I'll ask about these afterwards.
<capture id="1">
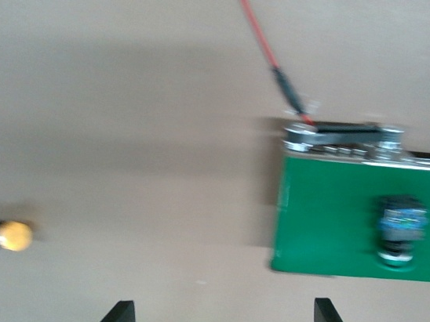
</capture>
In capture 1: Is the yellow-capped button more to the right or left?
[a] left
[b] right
a

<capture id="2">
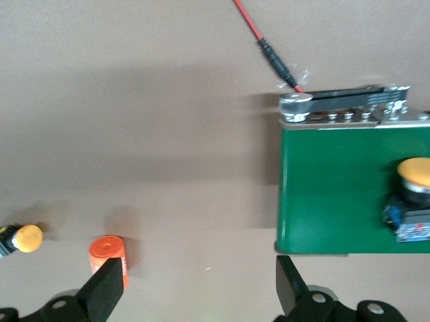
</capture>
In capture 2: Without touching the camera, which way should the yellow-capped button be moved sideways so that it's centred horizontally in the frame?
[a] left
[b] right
a

